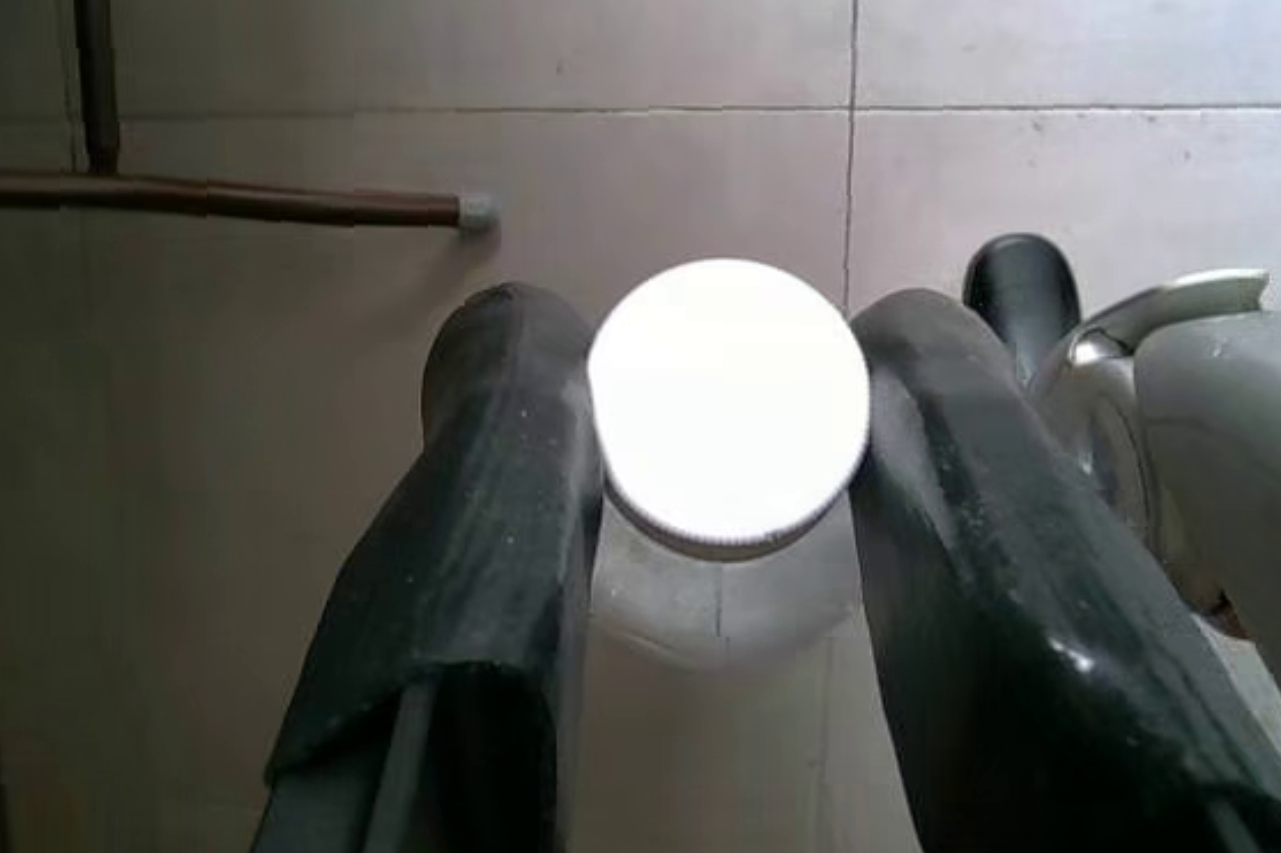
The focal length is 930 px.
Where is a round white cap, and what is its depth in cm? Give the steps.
Position in the image: (727, 375)
Edges: (729, 260), (729, 548)
Size in pixels = 548 - 260 = 288 px
Real size: about 2.8 cm
Distance from the camera = focal length * real size / size in pixels = 930 * 2.8 / 288 = 9.0 cm
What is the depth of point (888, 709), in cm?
8.1
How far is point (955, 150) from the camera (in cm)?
65.0
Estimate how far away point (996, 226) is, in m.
0.649
